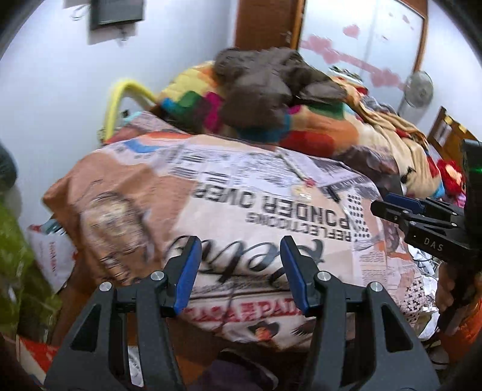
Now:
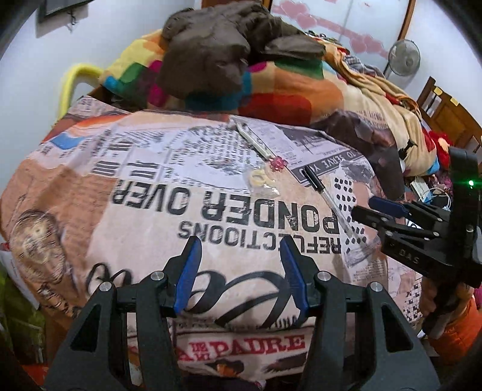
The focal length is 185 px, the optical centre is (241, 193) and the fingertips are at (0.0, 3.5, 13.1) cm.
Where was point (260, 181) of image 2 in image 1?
[299, 192]
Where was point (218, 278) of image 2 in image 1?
[273, 248]
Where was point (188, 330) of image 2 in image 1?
[244, 291]
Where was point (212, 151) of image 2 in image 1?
[266, 171]
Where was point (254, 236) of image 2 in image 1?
[296, 224]
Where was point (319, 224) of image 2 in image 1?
[336, 222]
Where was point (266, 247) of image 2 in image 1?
[303, 231]
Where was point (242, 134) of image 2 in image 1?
[285, 161]
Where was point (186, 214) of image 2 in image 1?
[252, 208]
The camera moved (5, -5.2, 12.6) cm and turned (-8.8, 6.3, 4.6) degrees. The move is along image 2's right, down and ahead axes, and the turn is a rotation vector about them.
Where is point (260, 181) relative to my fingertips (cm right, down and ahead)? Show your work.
In image 1: (299, 192)
Lens distortion: small
Corrected for the turn = (299, 192) rotated by (8.8, -6.3, -4.6) degrees = (277, 160)
Parallax in y = 160 - 181 = -21 px
Pixels from centre = 160 - 193 = -33 px
Depth = (focal length · move down - pixels from centre · move ahead) / parallax = (185 · (-5.2) - (-33) · 12.6) / (-21) = (-962 - (-415.8)) / (-21) = -546.2 / (-21) = 26.0 cm
Right of the camera = (x - centre x) · depth / focal length = (260 - 241) · 26.0 / 185 = 2.7 cm
Down from the camera = (y - centre y) · depth / focal length = (181 - 193) · 26.0 / 185 = -1.7 cm
From the fingertips = (right, down, depth) - fingertips = (2.7, -1.7, 26.0) - (0.0, 3.5, 13.1) = (2.7, -5.2, 12.9) cm
If I closed now, would that point be between the fingertips? no
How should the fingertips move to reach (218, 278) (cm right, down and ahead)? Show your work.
In image 1: (273, 248)
Lens distortion: too large to triangulate
Depth by eye ≈ 18.4 cm
Right of the camera ≈ -2.5 cm
Down from the camera ≈ 9.2 cm
From the fingertips = (right, down, depth) - fingertips = (-2.5, 9.2, 18.4) - (0.0, 3.5, 13.1) = (-2.5, 5.7, 5.3) cm
If I closed now, would that point be between the fingertips? no
